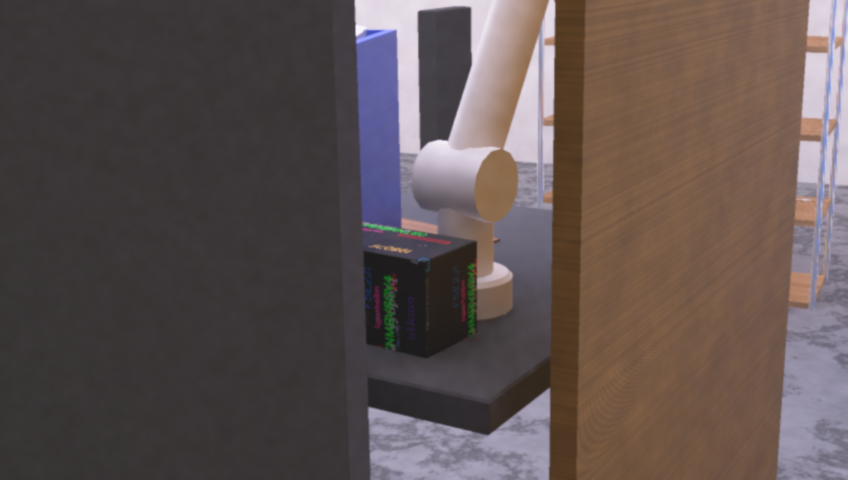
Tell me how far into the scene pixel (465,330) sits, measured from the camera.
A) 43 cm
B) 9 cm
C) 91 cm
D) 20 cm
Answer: C
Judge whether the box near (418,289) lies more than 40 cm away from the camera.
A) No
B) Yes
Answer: B
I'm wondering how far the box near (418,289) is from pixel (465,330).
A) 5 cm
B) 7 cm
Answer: B
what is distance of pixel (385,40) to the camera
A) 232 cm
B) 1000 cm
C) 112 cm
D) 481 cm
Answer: C
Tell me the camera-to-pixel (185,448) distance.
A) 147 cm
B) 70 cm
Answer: B
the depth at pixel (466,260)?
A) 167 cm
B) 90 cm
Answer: B
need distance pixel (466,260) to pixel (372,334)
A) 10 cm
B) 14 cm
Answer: A
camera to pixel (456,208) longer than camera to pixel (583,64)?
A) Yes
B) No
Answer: A
